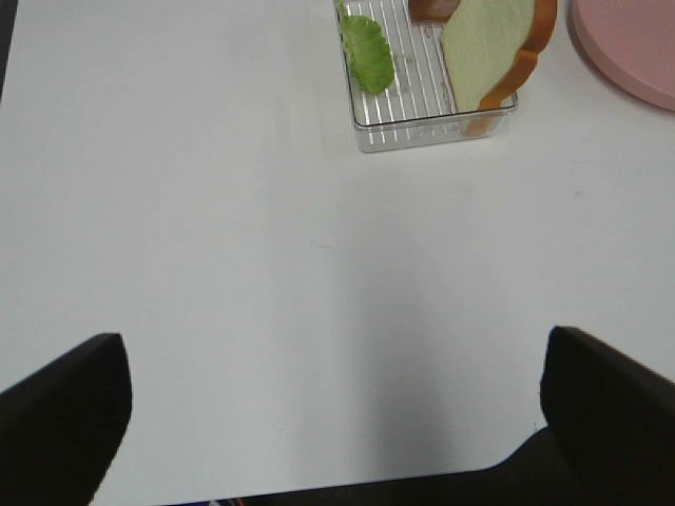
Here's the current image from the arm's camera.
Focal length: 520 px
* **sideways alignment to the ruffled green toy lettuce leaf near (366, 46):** 3 centimetres to the right.
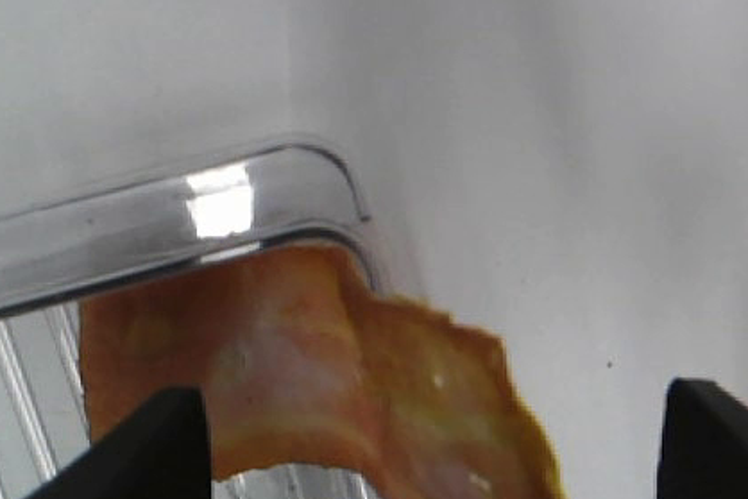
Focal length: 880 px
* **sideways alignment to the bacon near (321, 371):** 2 centimetres to the left.
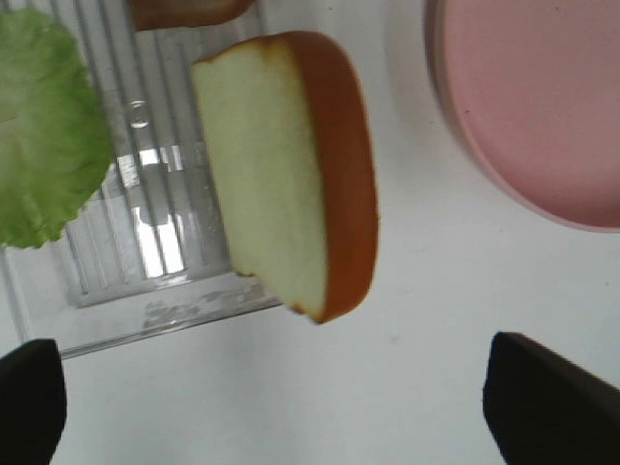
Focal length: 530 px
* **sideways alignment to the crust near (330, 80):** 2 centimetres to the right.
